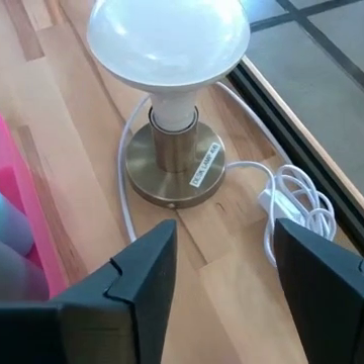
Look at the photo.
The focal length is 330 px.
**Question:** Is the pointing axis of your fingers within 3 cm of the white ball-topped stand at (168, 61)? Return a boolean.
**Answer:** false

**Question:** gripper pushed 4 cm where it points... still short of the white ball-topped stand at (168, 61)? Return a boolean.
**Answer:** true

